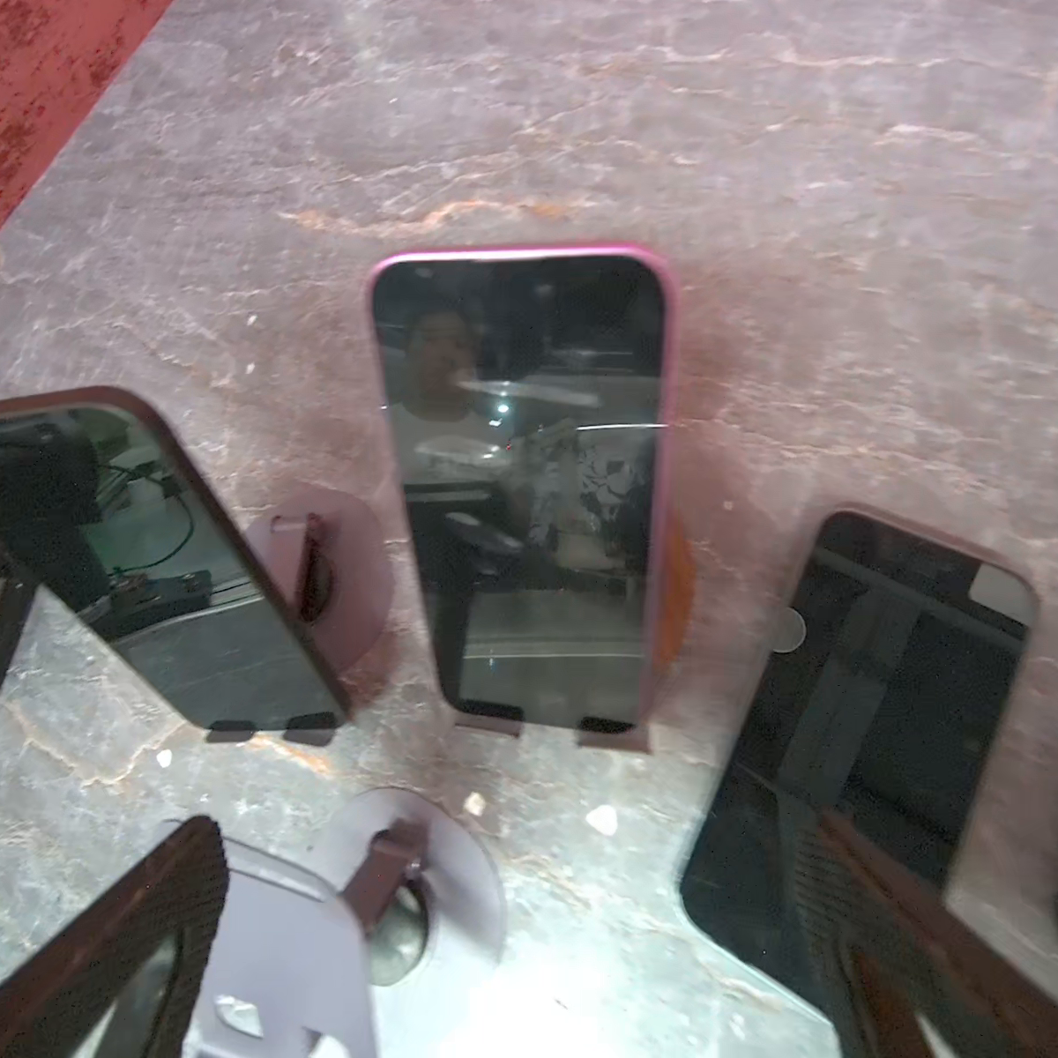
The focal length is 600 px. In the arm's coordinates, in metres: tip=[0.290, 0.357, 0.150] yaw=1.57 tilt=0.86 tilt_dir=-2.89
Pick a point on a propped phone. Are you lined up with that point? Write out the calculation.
Propped phone: at (522, 486)
Going straight down, the gripper lands at: (598, 794)
Error right in the image: about -0.004 m
Error up in the image: about 0.075 m
Image right, in the arm's axes = (cos(yaw), sin(yaw)) = (cos(1.57), sin(1.57)) = (0.001, 1.000)
Image up, in the arm's axes = (-sin(yaw), cos(yaw)) = (-1.000, 0.001)
Move = error right * image right + error up * image up = -0.004 * (0.001, 1.000) + 0.075 * (-1.000, 0.001) = (-0.075, -0.004) m
New position = tip + move = (0.290, 0.357) + (-0.075, -0.004) = (0.215, 0.353) m
Length of the move = sqrt((-0.075)^2 + (-0.004)^2) = 0.075 m
Lined up (within 0.02 m)? 0.075 >= 0.02, so no
